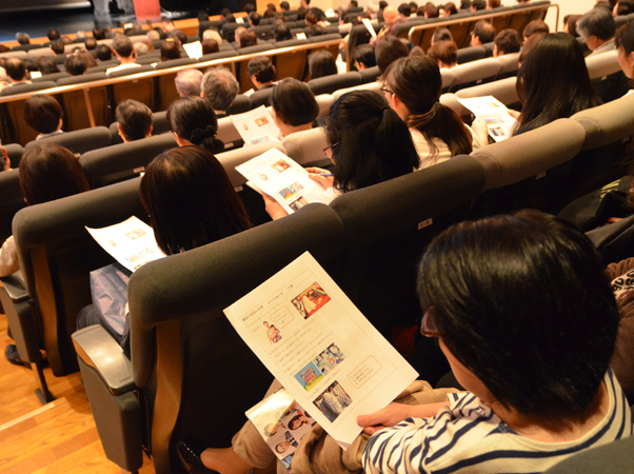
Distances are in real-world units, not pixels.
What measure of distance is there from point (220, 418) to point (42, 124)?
2537mm

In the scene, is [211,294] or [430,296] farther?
[211,294]

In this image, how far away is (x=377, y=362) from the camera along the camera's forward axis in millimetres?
981

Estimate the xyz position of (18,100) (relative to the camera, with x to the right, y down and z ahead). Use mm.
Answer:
(-2498, -1141, 4176)

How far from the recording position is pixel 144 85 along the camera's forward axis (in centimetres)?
491

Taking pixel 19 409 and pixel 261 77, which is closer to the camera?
pixel 19 409

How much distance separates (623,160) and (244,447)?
1703 millimetres

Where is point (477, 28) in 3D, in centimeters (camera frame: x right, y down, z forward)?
(172, -223, 536)

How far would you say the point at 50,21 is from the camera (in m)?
13.2

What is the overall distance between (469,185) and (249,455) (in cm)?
93

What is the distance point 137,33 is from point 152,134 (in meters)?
6.98

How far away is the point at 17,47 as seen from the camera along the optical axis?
8.08 metres

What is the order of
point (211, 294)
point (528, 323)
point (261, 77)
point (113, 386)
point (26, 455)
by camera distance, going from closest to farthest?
point (528, 323) < point (211, 294) < point (113, 386) < point (26, 455) < point (261, 77)

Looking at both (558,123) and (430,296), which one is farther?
(558,123)

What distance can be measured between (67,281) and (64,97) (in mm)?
3343

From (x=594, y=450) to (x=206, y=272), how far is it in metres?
0.68

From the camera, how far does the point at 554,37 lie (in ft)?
7.23

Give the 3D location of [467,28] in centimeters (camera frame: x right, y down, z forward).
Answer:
(206, -286, 685)

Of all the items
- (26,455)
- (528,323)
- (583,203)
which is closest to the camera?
(528,323)

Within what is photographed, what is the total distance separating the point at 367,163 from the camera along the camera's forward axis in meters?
1.59

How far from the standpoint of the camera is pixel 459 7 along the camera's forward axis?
997 centimetres

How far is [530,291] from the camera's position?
627 millimetres

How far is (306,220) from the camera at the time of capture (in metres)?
1.12
